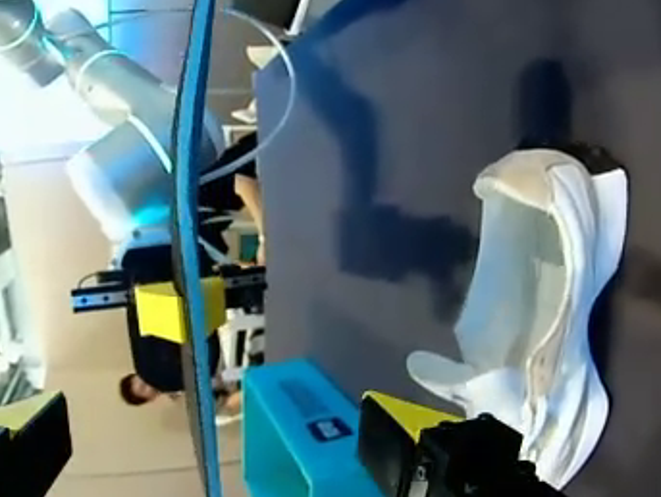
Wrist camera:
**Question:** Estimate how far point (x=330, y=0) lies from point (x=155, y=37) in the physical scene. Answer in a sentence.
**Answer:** It's about 0.91 meters.

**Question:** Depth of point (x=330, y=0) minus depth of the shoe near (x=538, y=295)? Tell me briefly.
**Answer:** Just about 1.08 meters.

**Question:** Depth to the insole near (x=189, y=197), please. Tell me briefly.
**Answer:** Depth: 0.14 meters.

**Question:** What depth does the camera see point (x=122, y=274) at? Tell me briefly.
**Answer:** About 0.25 meters.

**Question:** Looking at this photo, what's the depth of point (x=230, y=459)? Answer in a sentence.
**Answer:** It's 2.30 meters away.

